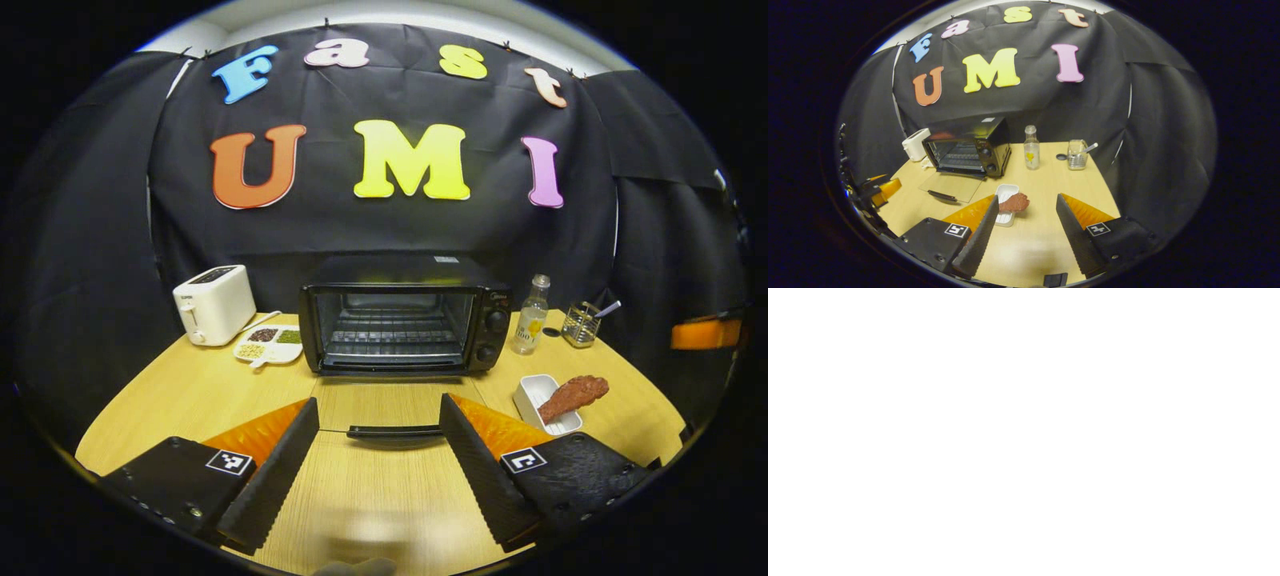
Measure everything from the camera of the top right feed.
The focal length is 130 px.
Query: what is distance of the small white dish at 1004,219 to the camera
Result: Approximately 301 millimeters
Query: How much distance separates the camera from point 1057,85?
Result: Approximately 623 millimeters
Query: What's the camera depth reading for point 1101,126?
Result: Approximately 711 millimeters
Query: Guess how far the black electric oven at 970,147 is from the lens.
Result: Approximately 597 millimeters
